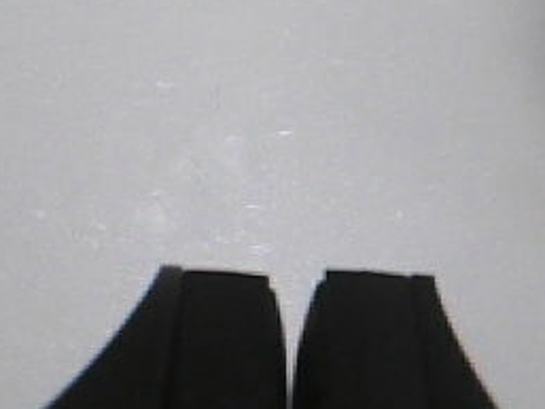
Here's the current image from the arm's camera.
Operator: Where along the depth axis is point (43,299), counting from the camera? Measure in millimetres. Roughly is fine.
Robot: The depth is 419 millimeters.
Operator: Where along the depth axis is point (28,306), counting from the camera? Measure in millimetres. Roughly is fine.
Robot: The depth is 417 millimeters.
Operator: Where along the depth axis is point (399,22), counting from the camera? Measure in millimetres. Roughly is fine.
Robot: The depth is 519 millimeters.
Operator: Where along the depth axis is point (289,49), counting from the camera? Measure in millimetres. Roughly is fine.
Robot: The depth is 506 millimeters.
